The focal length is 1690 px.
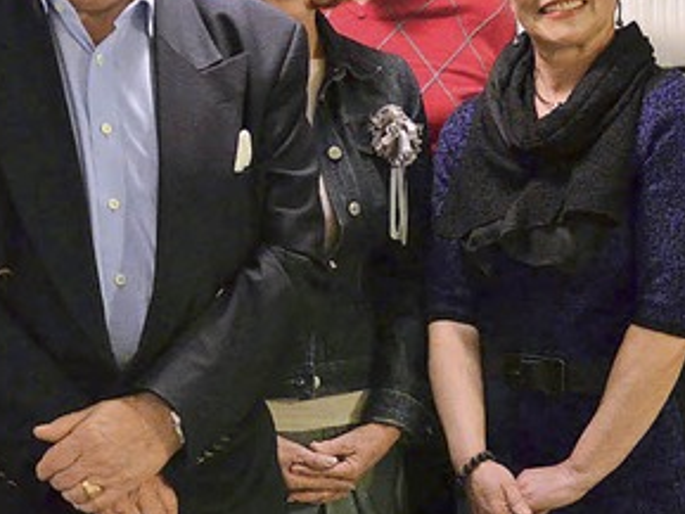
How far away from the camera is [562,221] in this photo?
7.97 ft

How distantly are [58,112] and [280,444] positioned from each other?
70 centimetres

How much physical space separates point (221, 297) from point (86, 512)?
0.31m

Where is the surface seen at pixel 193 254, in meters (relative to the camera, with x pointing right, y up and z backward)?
(-0.18, 0.00, -2.03)

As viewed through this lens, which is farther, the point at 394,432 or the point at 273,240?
the point at 394,432

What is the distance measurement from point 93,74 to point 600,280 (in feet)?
2.67

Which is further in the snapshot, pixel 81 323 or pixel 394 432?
pixel 394 432

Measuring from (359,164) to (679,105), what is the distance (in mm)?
464

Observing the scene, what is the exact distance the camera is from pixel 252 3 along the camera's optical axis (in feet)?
7.24

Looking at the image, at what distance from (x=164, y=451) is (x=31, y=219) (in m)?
0.32

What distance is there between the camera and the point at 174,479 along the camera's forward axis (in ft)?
6.70

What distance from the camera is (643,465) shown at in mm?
2474

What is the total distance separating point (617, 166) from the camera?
242 cm

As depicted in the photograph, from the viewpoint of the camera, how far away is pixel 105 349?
2.01 meters

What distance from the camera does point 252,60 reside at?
2.14m

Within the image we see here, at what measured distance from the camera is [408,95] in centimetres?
258

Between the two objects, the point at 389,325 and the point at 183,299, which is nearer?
the point at 183,299

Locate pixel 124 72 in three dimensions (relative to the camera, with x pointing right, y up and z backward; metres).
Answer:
(-0.27, 0.23, -2.08)

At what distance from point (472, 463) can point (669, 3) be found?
99cm

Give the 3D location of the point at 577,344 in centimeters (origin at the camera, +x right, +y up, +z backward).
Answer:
(33, -12, -246)

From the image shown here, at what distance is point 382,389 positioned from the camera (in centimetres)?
256
